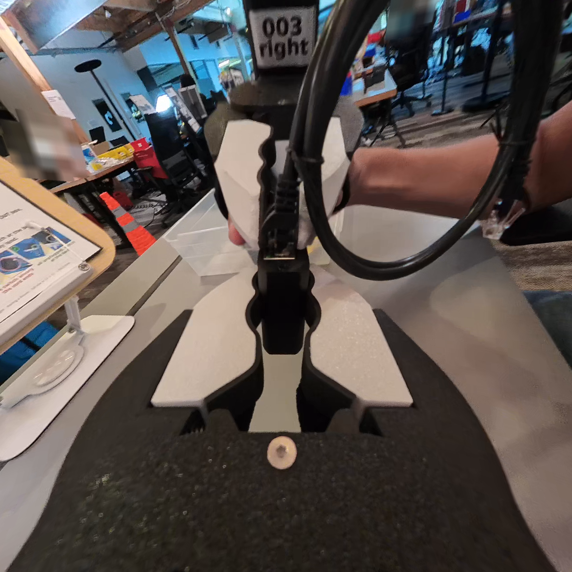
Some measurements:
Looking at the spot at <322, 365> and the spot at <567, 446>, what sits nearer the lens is the spot at <322, 365>.
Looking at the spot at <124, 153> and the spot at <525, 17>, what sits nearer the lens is the spot at <525, 17>.
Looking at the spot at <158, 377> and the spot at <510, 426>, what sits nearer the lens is the spot at <158, 377>.
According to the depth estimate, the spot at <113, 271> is 2.381 metres from the camera.
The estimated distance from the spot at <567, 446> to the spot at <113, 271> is 2.934 metres.
